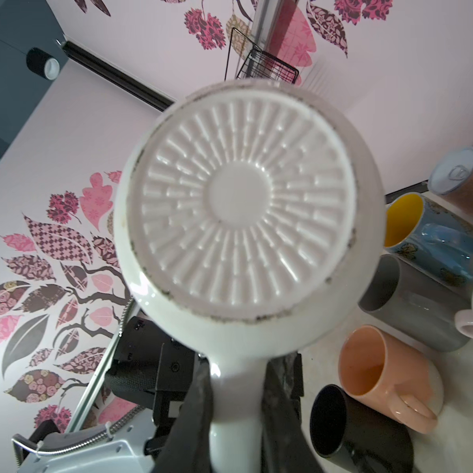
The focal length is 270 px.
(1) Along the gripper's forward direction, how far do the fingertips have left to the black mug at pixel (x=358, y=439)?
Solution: Roughly 108 millimetres.
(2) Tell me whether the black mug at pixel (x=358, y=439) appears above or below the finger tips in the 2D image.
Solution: In the 2D image, the black mug at pixel (x=358, y=439) is below the finger tips.
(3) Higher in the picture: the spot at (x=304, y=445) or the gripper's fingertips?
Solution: In the picture, the gripper's fingertips appear higher than the spot at (x=304, y=445).
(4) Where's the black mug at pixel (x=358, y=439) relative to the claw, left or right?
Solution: It's right for the black mug at pixel (x=358, y=439).
